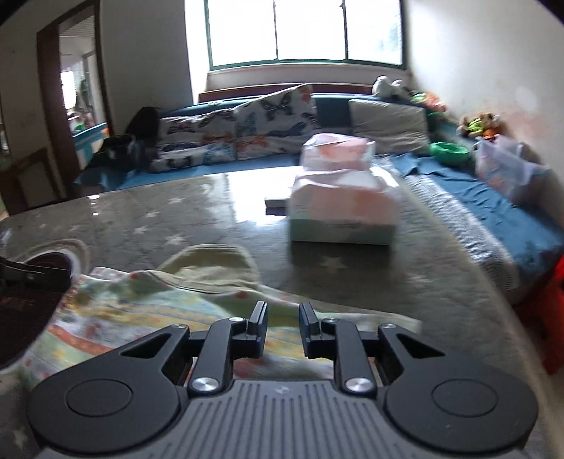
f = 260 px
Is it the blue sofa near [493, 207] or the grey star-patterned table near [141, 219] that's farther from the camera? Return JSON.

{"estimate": "blue sofa"}

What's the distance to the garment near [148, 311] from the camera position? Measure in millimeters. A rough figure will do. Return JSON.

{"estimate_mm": 189}

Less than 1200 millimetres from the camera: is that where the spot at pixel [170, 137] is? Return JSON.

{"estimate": false}

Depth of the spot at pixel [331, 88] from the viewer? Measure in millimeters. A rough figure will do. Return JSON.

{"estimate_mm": 1976}

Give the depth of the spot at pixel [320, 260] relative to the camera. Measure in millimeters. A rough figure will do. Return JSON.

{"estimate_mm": 264}

